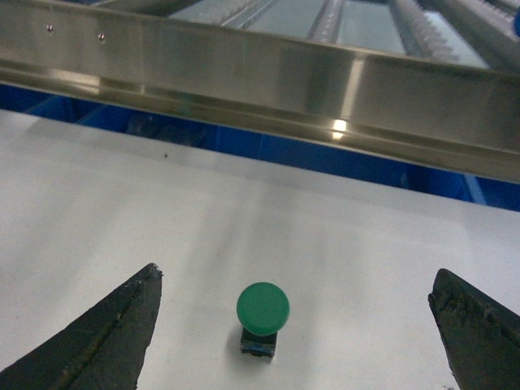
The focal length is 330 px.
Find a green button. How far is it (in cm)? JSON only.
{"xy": [262, 305], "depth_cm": 23.2}
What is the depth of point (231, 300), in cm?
30.8
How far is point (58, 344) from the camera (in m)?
0.066
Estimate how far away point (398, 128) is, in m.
0.319
